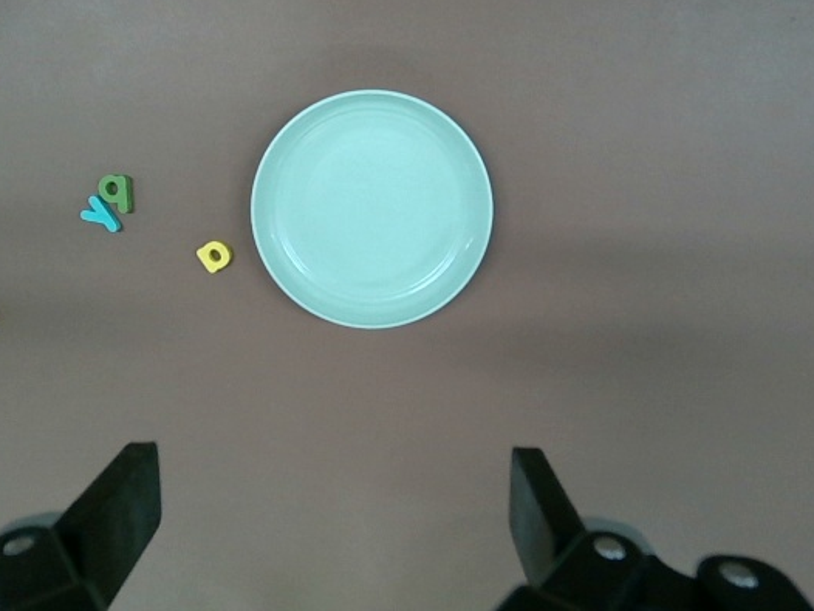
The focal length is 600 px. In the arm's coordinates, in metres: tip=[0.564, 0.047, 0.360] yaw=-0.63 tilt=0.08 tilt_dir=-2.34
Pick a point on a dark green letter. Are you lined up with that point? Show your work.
Dark green letter: at (116, 192)
Going straight down, the gripper lands at: (367, 232)
Offset right in the image ≈ -0.215 m
Offset up in the image ≈ 0.037 m
Image right, in the arm's axes = (cos(yaw), sin(yaw)) = (cos(-0.63), sin(-0.63)) = (0.808, -0.589)
Image up, in the arm's axes = (-sin(yaw), cos(yaw)) = (0.589, 0.808)
Move = offset right * image right + offset up * image up = -0.215 * (0.808, -0.589) + 0.037 * (0.589, 0.808) = (-0.152, 0.157) m
Goal = tip + move = (0.564, 0.047) + (-0.152, 0.157) = (0.412, 0.204) m
Length of the move = sqrt((-0.152)^2 + 0.157^2) = 0.219 m
Lined up (within 0.02 m)? 0.219 >= 0.02, so no
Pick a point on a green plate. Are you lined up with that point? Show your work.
Green plate: at (372, 209)
Going straight down, the gripper lands at: (367, 232)
Offset right in the image ≈ 0.004 m
Offset up in the image ≈ 0.020 m
Image right, in the arm's axes = (cos(yaw), sin(yaw)) = (cos(-0.63), sin(-0.63)) = (0.808, -0.589)
Image up, in the arm's axes = (-sin(yaw), cos(yaw)) = (0.589, 0.808)
Move = offset right * image right + offset up * image up = 0.004 * (0.808, -0.589) + 0.020 * (0.589, 0.808) = (0.015, 0.014) m
Goal = tip + move = (0.564, 0.047) + (0.015, 0.014) = (0.579, 0.061) m
Length of the move = sqrt(0.015^2 + 0.014^2) = 0.021 m
Lined up (within 0.02 m)? 0.021 >= 0.02, so no
